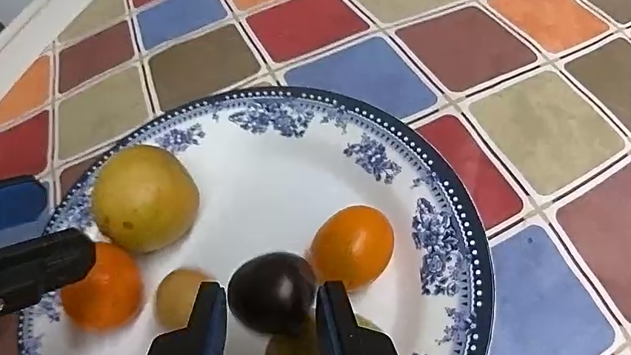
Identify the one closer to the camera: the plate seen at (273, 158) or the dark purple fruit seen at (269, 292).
dark purple fruit
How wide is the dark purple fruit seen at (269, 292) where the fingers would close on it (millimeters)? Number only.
23
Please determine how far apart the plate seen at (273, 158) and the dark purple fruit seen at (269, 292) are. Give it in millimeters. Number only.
118
